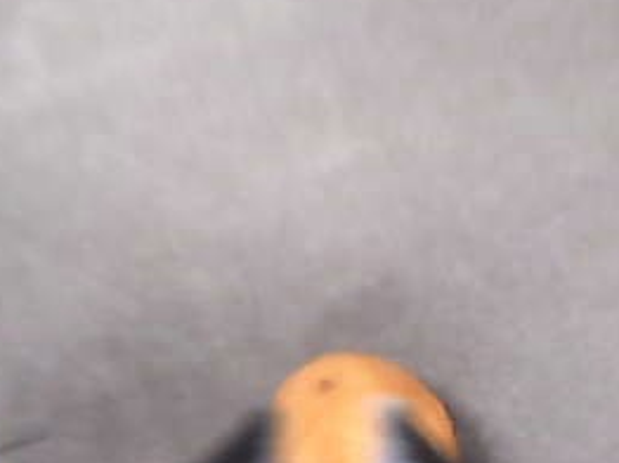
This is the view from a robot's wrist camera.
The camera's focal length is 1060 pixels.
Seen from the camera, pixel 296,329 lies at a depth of 15 in.
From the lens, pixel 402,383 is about 13 in away.
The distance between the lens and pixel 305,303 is 15 in.
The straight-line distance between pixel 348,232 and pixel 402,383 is 3 in.
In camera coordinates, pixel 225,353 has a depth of 15 in.
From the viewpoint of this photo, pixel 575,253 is 15 in away.
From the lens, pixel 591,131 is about 16 in away.
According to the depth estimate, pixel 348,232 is 16 in from the camera.
